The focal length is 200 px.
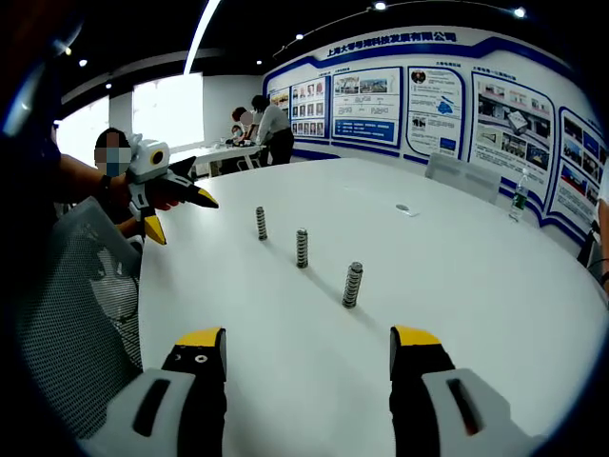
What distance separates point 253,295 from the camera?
23.2cm

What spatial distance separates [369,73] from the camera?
1817 mm

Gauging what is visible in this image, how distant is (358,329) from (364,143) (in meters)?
2.62

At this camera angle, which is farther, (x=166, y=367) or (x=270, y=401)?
(x=270, y=401)

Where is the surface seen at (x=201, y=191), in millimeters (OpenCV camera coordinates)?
(-189, -77, 315)

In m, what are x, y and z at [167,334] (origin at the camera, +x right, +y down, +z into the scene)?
(-0.158, 0.112, 0.166)

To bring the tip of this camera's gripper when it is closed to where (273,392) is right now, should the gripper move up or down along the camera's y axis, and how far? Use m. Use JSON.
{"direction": "down", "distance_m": 0.071}

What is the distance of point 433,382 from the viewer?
0.07 meters

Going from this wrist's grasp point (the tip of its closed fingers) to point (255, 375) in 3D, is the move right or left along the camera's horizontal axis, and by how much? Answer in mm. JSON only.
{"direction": "left", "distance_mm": 51}

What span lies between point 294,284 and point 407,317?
0.481ft

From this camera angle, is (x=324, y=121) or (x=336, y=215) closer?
(x=336, y=215)

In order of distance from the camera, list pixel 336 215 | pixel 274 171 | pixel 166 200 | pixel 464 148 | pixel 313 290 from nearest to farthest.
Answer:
1. pixel 313 290
2. pixel 166 200
3. pixel 336 215
4. pixel 274 171
5. pixel 464 148

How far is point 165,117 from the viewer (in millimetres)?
2846

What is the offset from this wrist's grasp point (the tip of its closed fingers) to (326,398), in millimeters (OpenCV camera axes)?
(12, 74, 1)

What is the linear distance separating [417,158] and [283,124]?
1.65m

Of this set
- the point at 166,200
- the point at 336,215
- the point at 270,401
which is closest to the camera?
the point at 270,401

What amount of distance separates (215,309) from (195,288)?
5.4cm

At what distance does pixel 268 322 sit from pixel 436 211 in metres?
0.52

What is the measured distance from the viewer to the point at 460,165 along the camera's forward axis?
74.6cm

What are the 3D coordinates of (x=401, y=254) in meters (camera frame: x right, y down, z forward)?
(0.155, 0.032, 0.308)

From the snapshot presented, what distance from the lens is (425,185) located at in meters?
0.75

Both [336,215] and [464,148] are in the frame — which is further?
[464,148]

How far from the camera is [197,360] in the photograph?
9.2 centimetres

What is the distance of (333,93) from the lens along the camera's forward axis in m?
2.42

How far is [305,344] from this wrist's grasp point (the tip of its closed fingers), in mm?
68

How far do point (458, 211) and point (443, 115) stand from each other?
1.67 metres

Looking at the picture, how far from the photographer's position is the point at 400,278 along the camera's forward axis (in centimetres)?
25.8
